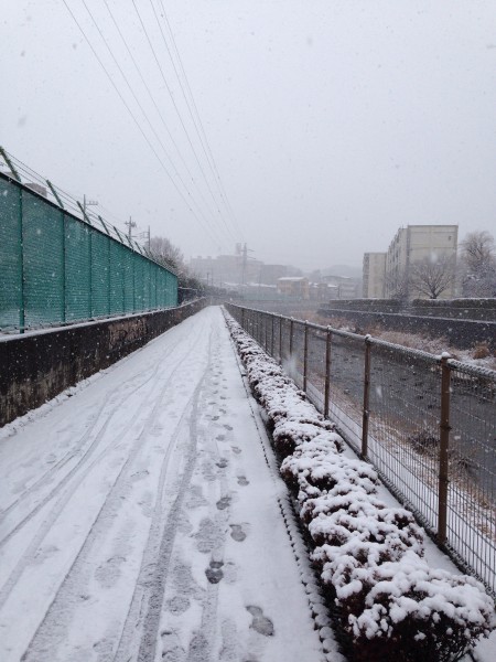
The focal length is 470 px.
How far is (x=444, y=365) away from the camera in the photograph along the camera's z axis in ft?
11.3

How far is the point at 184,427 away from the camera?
6652 mm

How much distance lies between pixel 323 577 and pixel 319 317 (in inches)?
2126

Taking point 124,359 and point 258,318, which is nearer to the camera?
point 124,359

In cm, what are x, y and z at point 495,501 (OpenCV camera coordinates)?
(155, 107, 296)

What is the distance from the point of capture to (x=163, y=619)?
8.84 feet

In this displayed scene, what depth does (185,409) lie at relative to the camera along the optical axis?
769cm

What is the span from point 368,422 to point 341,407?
1553mm

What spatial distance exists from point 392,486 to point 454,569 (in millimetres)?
1386

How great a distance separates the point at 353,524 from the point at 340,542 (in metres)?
0.14

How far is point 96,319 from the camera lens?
12391mm

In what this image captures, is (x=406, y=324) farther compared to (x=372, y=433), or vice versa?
(x=406, y=324)

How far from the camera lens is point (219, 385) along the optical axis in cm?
992

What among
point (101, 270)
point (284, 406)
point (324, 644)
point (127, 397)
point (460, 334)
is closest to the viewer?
point (324, 644)

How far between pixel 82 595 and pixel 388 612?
1.82 metres

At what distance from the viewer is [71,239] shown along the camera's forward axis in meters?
10.4

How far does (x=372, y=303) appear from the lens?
49.7m

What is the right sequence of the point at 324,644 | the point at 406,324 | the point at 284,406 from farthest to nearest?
the point at 406,324, the point at 284,406, the point at 324,644

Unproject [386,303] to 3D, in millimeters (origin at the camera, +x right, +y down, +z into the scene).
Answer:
(13442, -2624, 45875)

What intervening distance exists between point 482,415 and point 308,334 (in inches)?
221

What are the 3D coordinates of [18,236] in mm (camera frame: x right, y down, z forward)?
(-3682, -1510, 7562)

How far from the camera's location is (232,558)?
3361 millimetres

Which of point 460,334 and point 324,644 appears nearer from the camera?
point 324,644
